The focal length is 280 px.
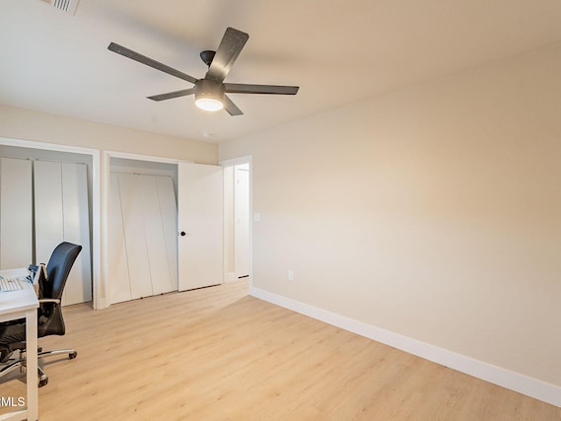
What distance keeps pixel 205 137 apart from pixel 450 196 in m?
3.51

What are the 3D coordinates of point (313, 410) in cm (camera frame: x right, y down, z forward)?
(21, 132, 185)

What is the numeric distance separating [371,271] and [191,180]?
9.95 ft

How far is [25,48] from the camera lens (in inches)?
75.5

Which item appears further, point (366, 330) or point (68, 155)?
point (68, 155)

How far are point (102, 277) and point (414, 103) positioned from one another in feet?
13.8

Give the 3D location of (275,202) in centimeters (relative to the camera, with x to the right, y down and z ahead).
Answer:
(-8, -11, 397)

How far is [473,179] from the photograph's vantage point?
7.64 feet

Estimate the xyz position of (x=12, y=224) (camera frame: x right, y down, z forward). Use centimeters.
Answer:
(-337, 17, 337)

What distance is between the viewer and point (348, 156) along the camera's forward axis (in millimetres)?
3128

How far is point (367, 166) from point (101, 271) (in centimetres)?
360

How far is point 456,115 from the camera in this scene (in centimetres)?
240

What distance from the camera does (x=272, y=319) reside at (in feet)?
10.9

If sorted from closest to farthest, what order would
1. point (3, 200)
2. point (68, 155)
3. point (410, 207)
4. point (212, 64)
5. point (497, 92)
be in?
point (212, 64)
point (497, 92)
point (410, 207)
point (3, 200)
point (68, 155)

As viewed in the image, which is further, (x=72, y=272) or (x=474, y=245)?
(x=72, y=272)

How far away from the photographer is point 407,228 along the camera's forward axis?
8.82 ft

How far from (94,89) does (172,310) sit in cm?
266

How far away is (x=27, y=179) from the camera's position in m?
3.50

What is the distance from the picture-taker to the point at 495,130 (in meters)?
2.23

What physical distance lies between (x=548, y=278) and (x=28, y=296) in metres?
3.61

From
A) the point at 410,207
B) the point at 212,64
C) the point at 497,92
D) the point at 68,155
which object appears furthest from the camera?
the point at 68,155

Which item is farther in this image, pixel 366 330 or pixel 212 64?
pixel 366 330

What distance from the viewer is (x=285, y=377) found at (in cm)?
220
